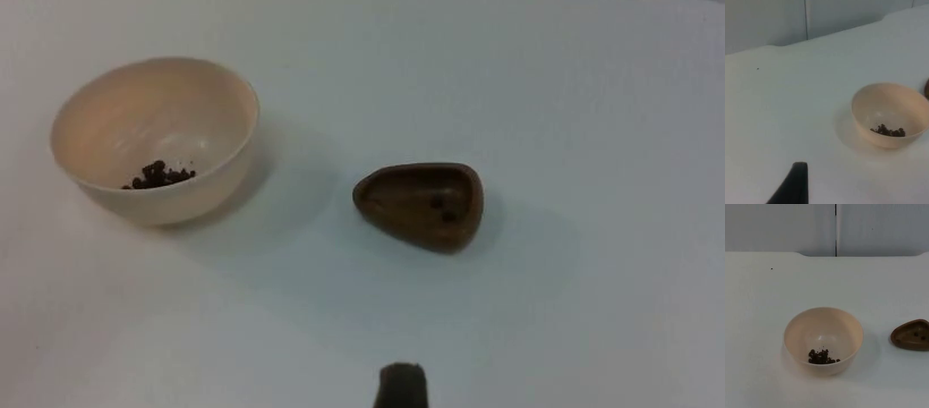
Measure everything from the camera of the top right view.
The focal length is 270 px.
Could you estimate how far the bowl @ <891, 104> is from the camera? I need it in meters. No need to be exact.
It's roughly 0.56 meters from the lens.

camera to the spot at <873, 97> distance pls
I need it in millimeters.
558 millimeters, roughly.

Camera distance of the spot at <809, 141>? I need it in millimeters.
Looks like 524 millimeters.

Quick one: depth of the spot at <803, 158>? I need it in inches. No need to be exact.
Estimated at 19 inches.

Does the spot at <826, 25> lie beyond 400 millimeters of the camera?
yep

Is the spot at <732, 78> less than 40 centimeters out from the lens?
nope

